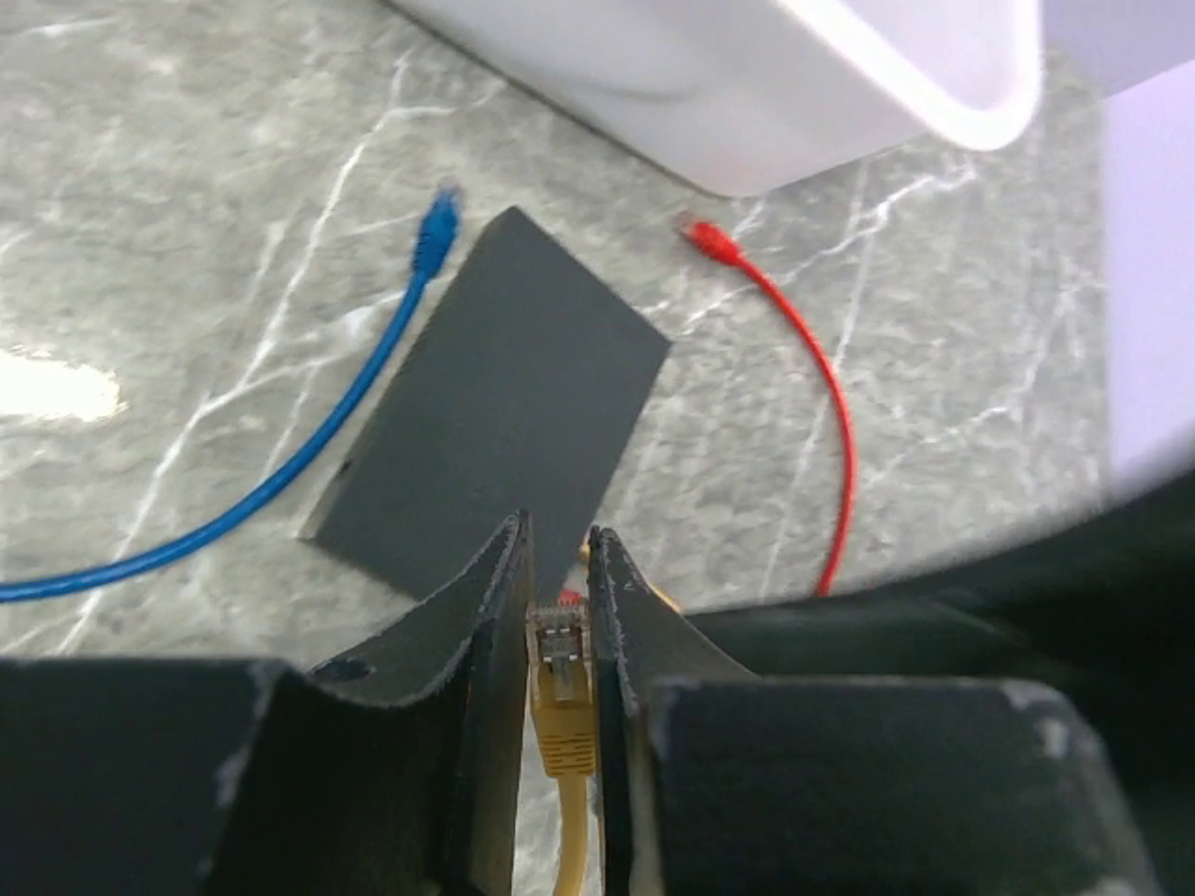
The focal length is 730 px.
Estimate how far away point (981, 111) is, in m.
0.30
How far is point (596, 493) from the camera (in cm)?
31.8
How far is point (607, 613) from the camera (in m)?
0.10
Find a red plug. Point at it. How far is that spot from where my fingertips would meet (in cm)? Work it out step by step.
Where the fingertips would meet: pixel (565, 539), depth ≈ 14.9 cm
Red plug: pixel (712, 241), depth ≈ 39.1 cm
Forward = object depth − fingertip depth = 39.1 − 14.9 = 24.2 cm
Right of the fingertips ≈ 6.9 cm
Down from the fingertips ≈ -13.1 cm
Straight-line distance = √(forward² + right² + down²) = √(24.2² + 6.9² + (-13.1)²) = 28.4 cm
